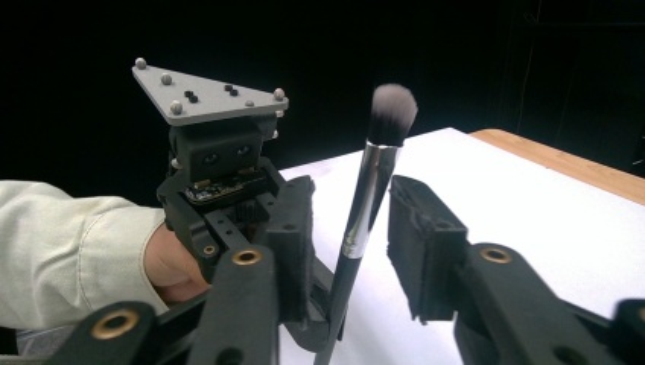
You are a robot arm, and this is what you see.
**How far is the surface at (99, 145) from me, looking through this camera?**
80.8 centimeters

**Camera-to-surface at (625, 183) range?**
42.8 centimeters

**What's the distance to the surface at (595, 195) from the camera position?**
38.3 centimeters

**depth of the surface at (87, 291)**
19.5 centimeters

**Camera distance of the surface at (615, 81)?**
119.9 centimeters

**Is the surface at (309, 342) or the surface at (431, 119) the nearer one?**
the surface at (309, 342)

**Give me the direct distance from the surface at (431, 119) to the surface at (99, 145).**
107.3 centimeters

